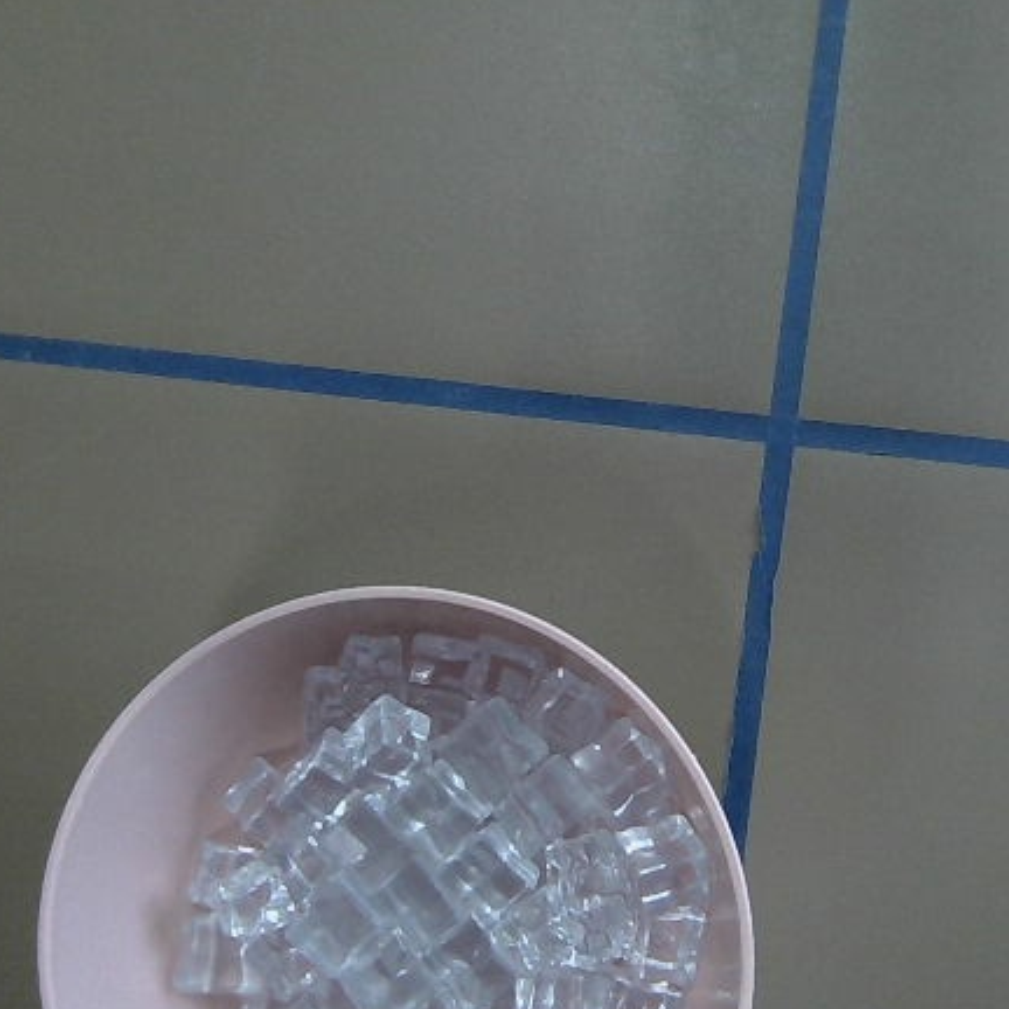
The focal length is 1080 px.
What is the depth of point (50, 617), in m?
0.412
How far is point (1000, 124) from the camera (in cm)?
39.3
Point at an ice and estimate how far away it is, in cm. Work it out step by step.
Pixel: (564, 708)
Edge pixels: (538, 682), (595, 738)
Size in pixels = sqrt((595 - 538)**2 + (738 - 682)**2) = 80 px
Physical size ~ 2.5 cm
Depth = focal length * physical size / size in pixels = 1080 * 2.5 / 80 = 33.8 cm
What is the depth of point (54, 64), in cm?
42.2
